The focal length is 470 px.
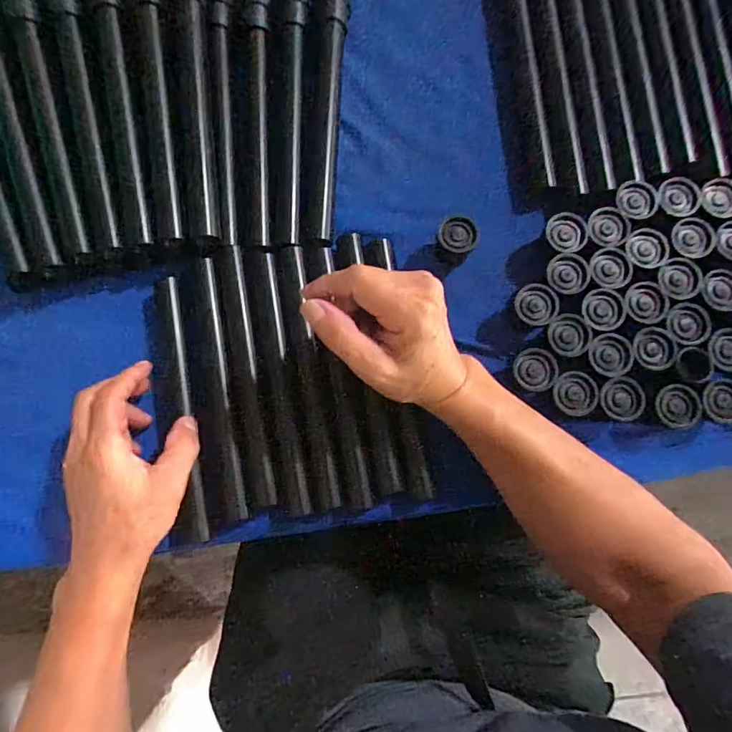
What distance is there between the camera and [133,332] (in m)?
0.406

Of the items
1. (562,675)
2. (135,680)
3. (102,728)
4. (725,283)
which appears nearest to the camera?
(102,728)

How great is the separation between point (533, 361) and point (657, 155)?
214mm

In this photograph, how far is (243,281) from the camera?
0.404 meters

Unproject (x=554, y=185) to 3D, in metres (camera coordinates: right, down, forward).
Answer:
(0.162, -0.156, 0.404)

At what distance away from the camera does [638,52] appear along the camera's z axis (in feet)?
1.391

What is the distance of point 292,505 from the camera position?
1.232 feet

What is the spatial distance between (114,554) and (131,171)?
0.982 ft

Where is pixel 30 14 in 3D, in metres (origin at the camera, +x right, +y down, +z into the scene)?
(-0.284, -0.297, 0.396)

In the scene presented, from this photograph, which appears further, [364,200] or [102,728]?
[364,200]

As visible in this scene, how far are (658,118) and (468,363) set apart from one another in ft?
0.945

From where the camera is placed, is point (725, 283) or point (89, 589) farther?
point (725, 283)

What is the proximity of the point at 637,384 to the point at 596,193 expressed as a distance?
0.545 feet

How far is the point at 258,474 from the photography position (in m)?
0.379

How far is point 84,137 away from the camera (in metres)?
0.390

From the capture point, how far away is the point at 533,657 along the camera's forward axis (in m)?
0.437

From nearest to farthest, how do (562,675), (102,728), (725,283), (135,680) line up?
1. (102,728)
2. (725,283)
3. (562,675)
4. (135,680)

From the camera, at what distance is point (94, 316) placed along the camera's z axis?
39.9cm

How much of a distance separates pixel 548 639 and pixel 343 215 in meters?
0.436

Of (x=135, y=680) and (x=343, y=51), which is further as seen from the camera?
(x=135, y=680)

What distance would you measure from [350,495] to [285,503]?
53 mm

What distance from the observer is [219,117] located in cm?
41.9

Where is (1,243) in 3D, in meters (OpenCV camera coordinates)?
(-0.304, -0.102, 0.390)
